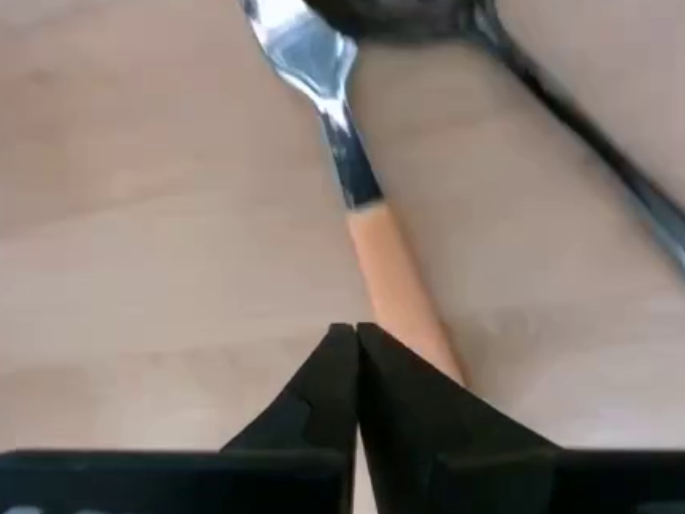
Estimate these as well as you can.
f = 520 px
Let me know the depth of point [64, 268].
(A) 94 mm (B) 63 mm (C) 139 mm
(C) 139 mm
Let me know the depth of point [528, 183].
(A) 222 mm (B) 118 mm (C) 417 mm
(B) 118 mm
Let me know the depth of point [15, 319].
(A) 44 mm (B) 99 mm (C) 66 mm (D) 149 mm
(D) 149 mm
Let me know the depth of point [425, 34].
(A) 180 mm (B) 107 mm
(B) 107 mm
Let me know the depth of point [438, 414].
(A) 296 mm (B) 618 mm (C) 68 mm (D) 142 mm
(C) 68 mm
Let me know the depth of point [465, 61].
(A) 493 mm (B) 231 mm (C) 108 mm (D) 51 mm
(C) 108 mm
